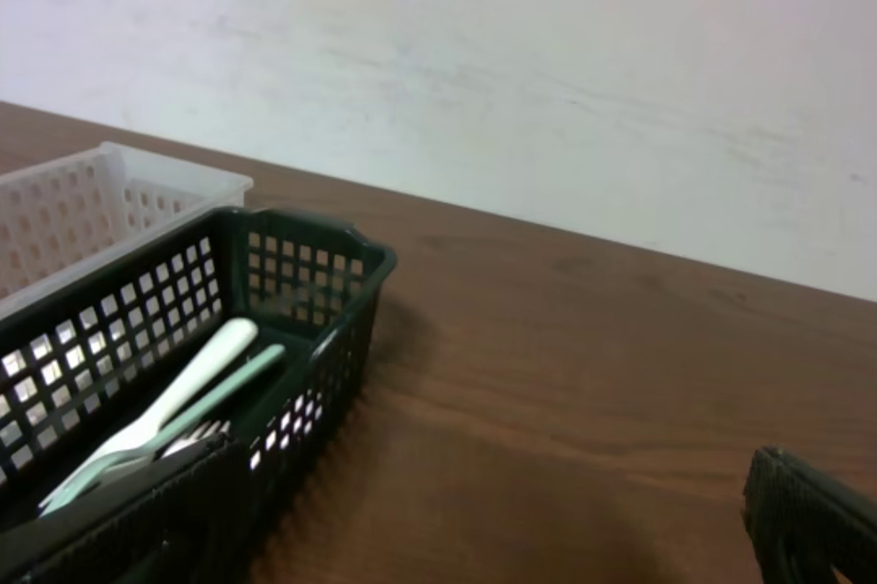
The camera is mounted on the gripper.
- tcp to the container at <82, 357> along the approach axis, how far
- 144 mm
- The gripper must shift which way to line up with the container at <82, 357>, left or right?
- left
